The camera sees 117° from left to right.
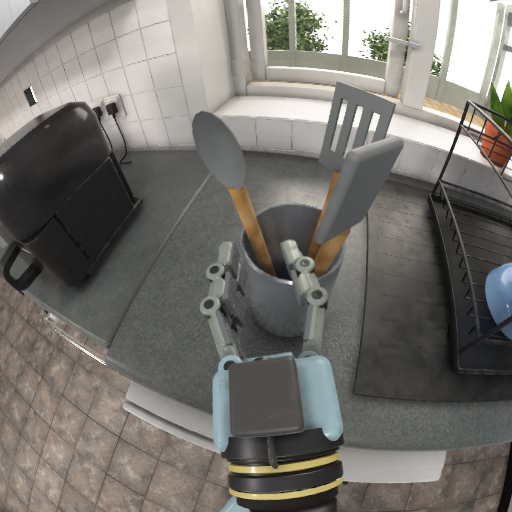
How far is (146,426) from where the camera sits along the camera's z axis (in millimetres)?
994

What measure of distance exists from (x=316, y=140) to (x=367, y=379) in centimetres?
56.9

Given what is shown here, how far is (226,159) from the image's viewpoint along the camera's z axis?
21.2cm

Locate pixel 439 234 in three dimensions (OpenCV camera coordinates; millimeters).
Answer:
(377, -44, 419)

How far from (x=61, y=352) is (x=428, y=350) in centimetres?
188.9

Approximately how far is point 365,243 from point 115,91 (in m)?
0.86

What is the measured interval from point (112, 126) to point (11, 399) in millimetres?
1988

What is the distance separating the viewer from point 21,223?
280 millimetres

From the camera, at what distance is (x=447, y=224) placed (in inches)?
17.71

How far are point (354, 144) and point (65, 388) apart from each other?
1809mm

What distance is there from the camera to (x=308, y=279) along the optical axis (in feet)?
0.59

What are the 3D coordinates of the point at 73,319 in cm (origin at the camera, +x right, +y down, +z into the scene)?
(-36.2, 12.6, 39.5)

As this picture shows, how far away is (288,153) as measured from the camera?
0.66 meters

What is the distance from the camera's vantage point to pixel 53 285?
44.8 centimetres

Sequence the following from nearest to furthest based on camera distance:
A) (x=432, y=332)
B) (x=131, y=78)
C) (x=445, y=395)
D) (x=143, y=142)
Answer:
(x=445, y=395) → (x=432, y=332) → (x=131, y=78) → (x=143, y=142)

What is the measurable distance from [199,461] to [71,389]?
2.946 feet

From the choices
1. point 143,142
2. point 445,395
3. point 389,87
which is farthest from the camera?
point 143,142

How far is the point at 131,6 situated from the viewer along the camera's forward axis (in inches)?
14.34

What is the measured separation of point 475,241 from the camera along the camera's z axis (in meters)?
0.41

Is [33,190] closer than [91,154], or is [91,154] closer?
[33,190]

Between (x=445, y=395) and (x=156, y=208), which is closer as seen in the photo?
(x=445, y=395)

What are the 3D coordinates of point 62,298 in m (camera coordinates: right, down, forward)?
(-0.419, 0.092, 0.425)
